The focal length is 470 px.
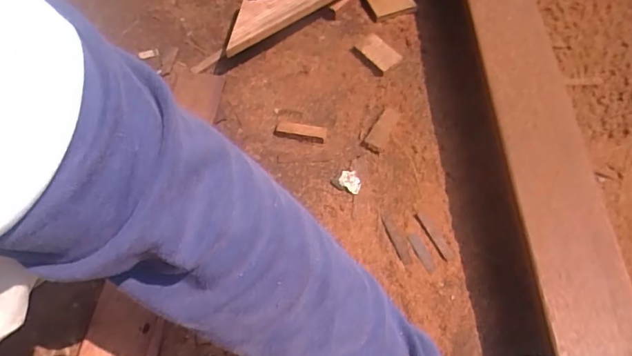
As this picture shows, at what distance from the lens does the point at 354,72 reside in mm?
677

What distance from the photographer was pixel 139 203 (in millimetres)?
201

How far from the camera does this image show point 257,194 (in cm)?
24.0

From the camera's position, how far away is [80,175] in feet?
0.569

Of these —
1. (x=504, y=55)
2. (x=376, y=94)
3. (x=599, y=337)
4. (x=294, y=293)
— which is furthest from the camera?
(x=376, y=94)

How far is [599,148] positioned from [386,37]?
0.326 m

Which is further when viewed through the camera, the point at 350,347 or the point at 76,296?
the point at 76,296

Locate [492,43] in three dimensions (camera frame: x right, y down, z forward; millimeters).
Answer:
(217, -165, 574)

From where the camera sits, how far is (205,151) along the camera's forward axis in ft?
0.726

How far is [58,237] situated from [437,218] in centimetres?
45.6

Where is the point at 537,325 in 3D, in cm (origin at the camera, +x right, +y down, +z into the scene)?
(23.8, 15.8, 50.2)

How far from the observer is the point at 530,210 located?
48.0 centimetres

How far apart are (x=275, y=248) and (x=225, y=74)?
47.7cm

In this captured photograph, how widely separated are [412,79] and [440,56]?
0.207ft

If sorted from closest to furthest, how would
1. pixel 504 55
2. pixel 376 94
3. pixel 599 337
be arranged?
pixel 599 337
pixel 504 55
pixel 376 94

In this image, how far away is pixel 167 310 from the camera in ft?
0.852

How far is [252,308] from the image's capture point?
0.826ft

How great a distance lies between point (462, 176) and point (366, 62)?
0.220 metres

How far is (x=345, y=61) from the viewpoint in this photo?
2.249 feet

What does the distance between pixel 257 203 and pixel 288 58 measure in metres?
0.483

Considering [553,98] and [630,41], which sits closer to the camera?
[553,98]

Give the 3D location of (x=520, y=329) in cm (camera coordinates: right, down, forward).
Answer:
(21.9, 16.2, 50.1)

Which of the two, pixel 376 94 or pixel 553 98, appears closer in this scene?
pixel 553 98
